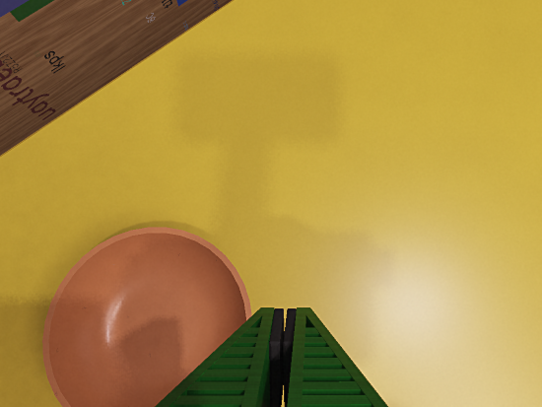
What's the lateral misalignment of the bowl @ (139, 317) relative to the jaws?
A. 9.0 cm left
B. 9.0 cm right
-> A.
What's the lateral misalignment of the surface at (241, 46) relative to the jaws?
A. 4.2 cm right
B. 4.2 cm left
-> B.
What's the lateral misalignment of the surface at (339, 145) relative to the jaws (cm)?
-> 2.0 cm right.
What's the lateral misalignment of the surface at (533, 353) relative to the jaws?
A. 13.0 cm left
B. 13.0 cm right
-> B.
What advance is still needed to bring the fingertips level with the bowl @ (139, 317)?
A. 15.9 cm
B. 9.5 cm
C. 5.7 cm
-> A.
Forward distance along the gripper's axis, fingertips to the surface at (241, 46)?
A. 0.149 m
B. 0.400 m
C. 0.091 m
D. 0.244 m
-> D.
